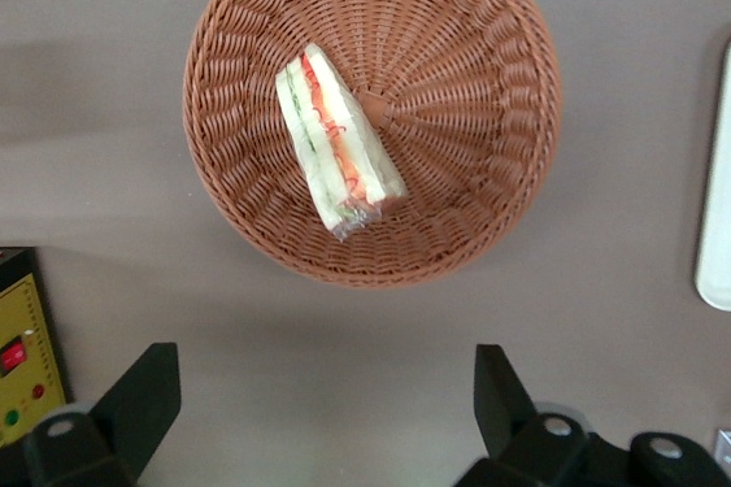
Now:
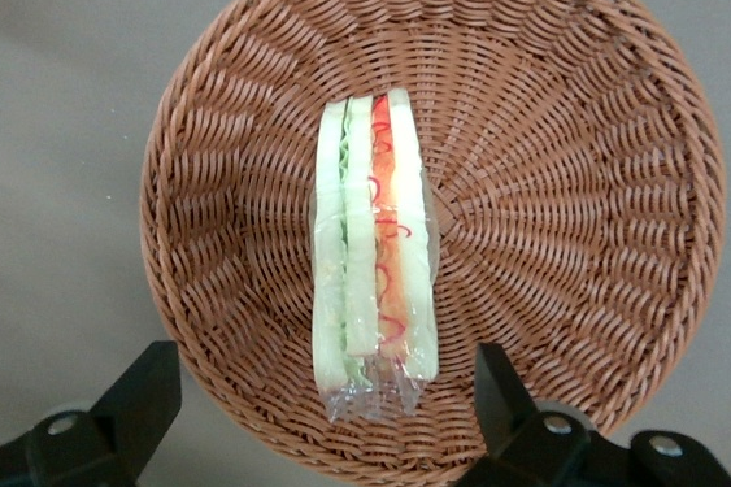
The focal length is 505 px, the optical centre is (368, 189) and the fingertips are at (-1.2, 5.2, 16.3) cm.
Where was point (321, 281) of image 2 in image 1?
[309, 176]
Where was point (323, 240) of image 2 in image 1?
[302, 154]
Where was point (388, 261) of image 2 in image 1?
[338, 149]
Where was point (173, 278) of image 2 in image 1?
[228, 196]
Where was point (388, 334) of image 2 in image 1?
[351, 187]
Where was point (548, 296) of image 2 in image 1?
[466, 154]
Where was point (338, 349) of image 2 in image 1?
[329, 206]
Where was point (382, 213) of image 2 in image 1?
[327, 125]
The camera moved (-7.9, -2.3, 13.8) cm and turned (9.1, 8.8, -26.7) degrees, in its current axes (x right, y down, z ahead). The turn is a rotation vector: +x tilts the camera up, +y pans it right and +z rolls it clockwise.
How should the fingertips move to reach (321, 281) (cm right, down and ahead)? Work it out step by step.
In image 1: (309, 176)
Lens distortion: small
Corrected for the turn = (309, 176) rotated by (-9.1, -8.8, 26.7) degrees = (225, 210)
Parallax in x = 225 − 321 = -96 px
Pixels from centre = 225 − 368 = -143 px
Depth = (focal length × move right − pixels from centre × move ahead) / parallax = (505 × (-7.9) − (-143) × 13.8) / (-96) = (-3989.5 − (-1973.4)) / (-96) = -2016.1 / (-96) = 21.0 cm
Right of the camera = (x − centre x) × depth / focal length = (321 − 368) × 21.0 / 505 = -2.0 cm
Down from the camera = (y − centre y) × depth / focal length = (281 − 189) × 21.0 / 505 = 3.8 cm
From the fingertips = (right, down, depth) − fingertips = (-2.0, 3.8, 21.0) − (-1.2, 5.2, 16.3) = (-0.8, -1.4, 4.7) cm
Between the fingers? no
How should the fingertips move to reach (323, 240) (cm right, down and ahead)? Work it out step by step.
In image 1: (302, 154)
Lens distortion: small
Corrected for the turn = (302, 154) rotated by (-9.1, -8.8, 26.7) degrees = (229, 187)
Parallax in x = 229 − 323 = -94 px
Pixels from centre = 229 − 368 = -139 px
Depth = (focal length × move right − pixels from centre × move ahead) / parallax = (505 × (-7.9) − (-139) × 13.8) / (-94) = (-3989.5 − (-1918.2)) / (-94) = -2071.3 / (-94) = 22.0 cm
Right of the camera = (x − centre x) × depth / focal length = (323 − 368) × 22.0 / 505 = -2.0 cm
Down from the camera = (y − centre y) × depth / focal length = (240 − 189) × 22.0 / 505 = 2.2 cm
From the fingertips = (right, down, depth) − fingertips = (-2.0, 2.2, 22.0) − (-1.2, 5.2, 16.3) = (-0.8, -3.0, 5.7) cm
Between the fingers? no
